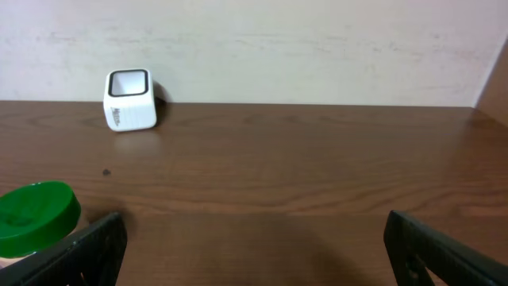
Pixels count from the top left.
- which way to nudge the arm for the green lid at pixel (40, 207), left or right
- left
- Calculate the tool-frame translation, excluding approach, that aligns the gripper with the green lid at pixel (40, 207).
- left by 175 millimetres / down by 65 millimetres
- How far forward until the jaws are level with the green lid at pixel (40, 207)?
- 95 millimetres
